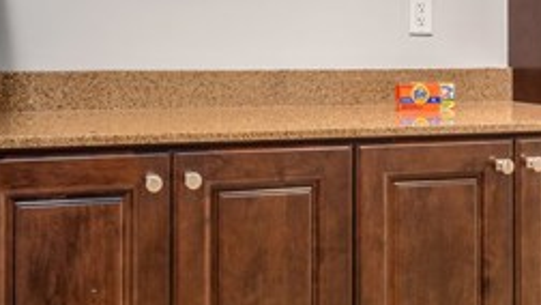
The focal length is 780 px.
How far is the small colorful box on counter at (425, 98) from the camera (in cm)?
208.4
